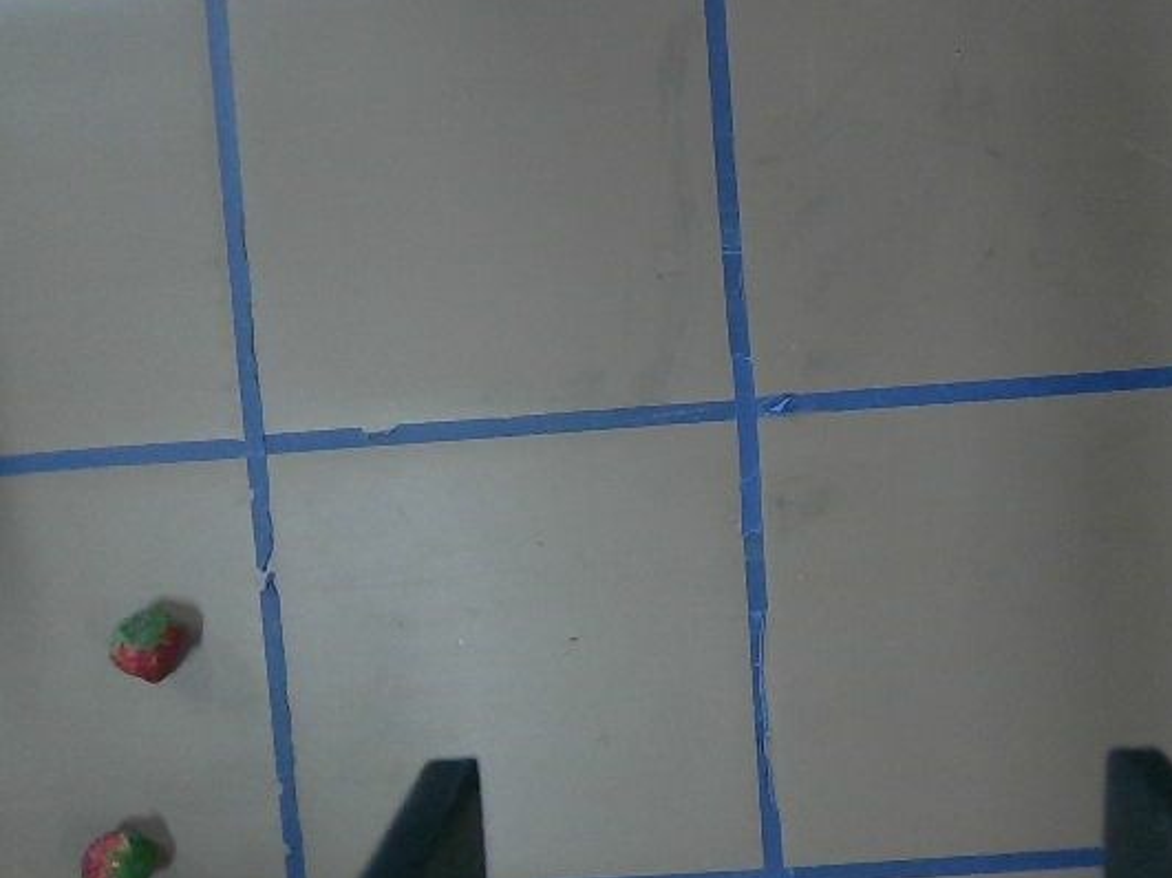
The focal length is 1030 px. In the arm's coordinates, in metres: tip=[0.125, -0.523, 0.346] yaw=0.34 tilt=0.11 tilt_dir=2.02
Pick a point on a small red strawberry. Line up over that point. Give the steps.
Small red strawberry: pixel (144, 647)
Going straight down, the gripper lands at: (751, 529)
Error right in the image ≈ -0.294 m
Error up in the image ≈ -0.051 m
Image right, in the arm's axes = (cos(yaw), sin(yaw)) = (cos(0.34), sin(0.34)) = (0.943, 0.333)
Image up, in the arm's axes = (-sin(yaw), cos(yaw)) = (-0.333, 0.943)
Move = error right × image right + error up × image up = -0.294 × (0.943, 0.333) + (-0.051) × (-0.333, 0.943) = (-0.260, -0.146) m
Target = tip + move = (0.125, -0.523) + (-0.260, -0.146) = (-0.135, -0.669) m
Distance to move = √((-0.260)² + (-0.146)²) = 0.298 m
Lined up before moving (within 0.02 m)? 0.298 ≥ 0.02, so no
